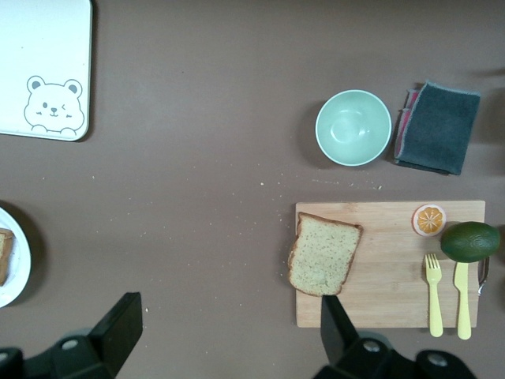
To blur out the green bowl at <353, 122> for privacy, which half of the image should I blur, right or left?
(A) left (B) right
B
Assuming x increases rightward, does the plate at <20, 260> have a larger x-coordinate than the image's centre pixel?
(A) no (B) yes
A
